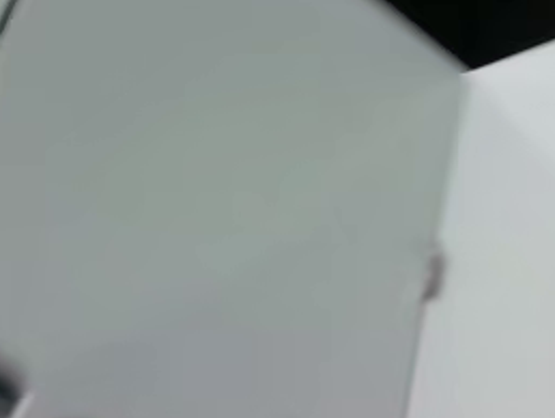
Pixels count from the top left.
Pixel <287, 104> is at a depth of 40.2 in.
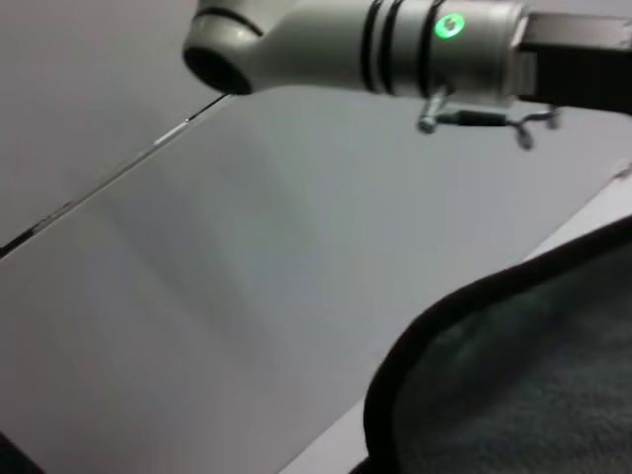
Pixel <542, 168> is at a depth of 31.1 in.
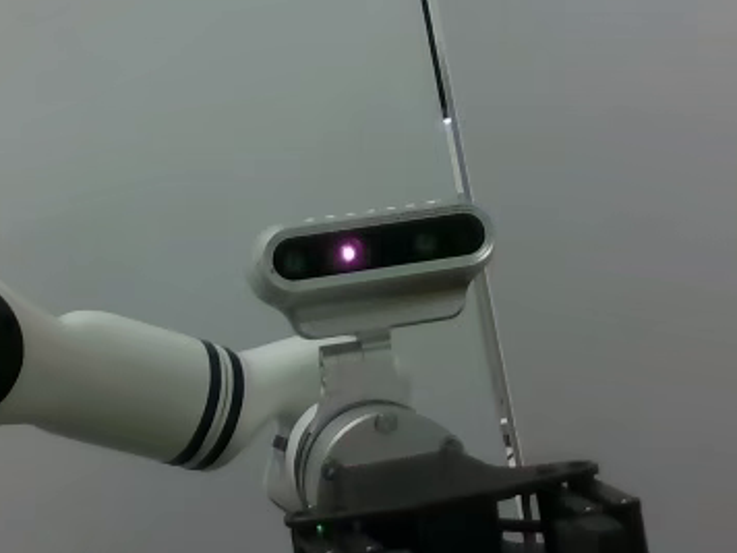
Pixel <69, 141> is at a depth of 28.1 in.
